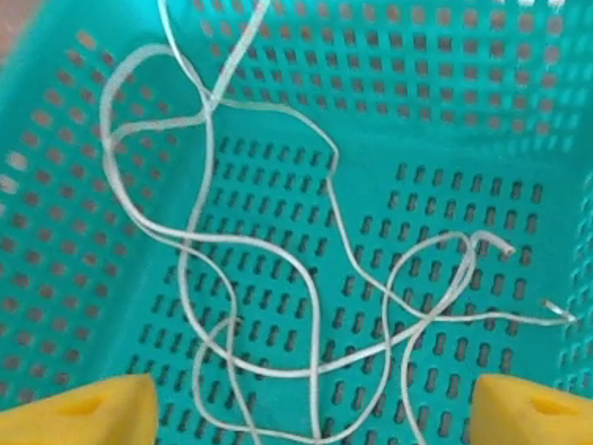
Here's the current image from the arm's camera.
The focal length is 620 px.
camera to point (265, 79) distance pls
Measure in millimeters. Reply in plain English.

Around 306mm.

How far off is point (431, 370) from point (445, 2)? Measure in millimeters. Reply in plain English.

roughly 148mm

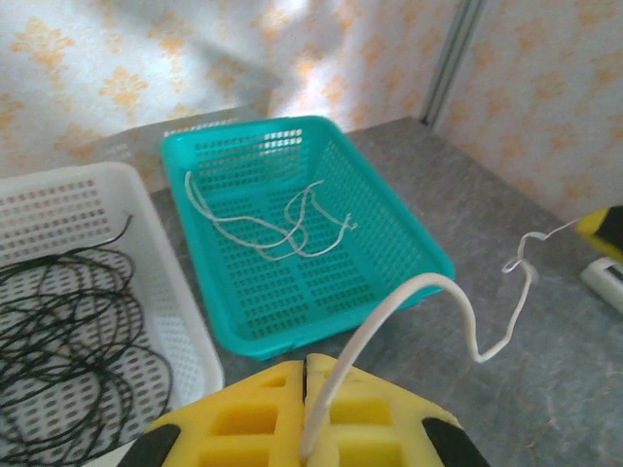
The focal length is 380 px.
camera to point (88, 250) distance pls
Measure in millimeters. Reply in plain English.

Around 496mm.

How far off is point (264, 236) from point (288, 235)? Measure in millimeters. Reply in plain English.

roughly 35mm

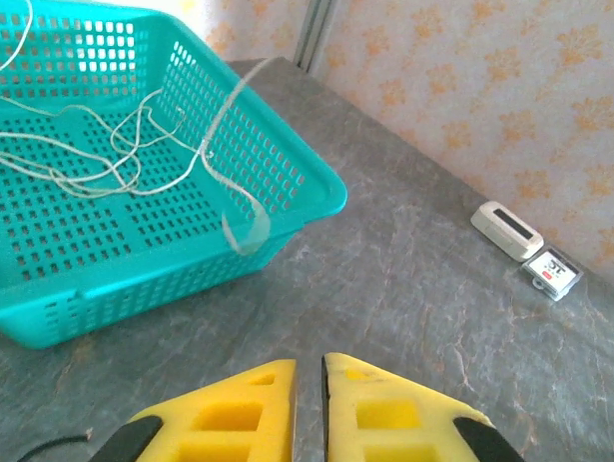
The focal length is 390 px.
camera to point (92, 435) distance pls
Measure in millimeters. Reply in plain English.

Around 230mm.

How far off is point (197, 340) from point (314, 81)? Measure in millimeters. Reply in plain English.

roughly 560mm

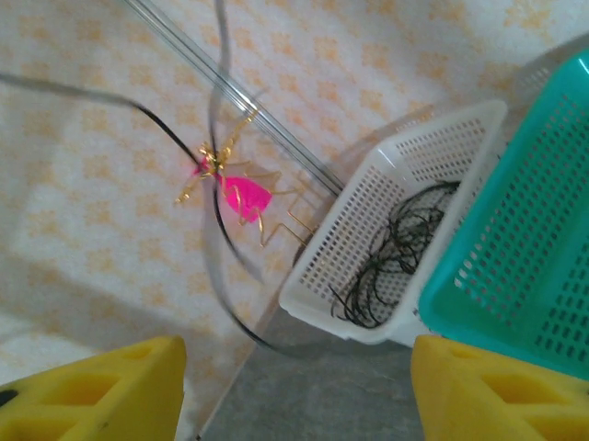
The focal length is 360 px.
camera to point (63, 163) distance pls
Measure in millimeters. Reply in plain English.

Around 688mm.

How far off is point (519, 81) from point (362, 23)? Measure in millimeters. Reply in plain English.

roughly 242mm

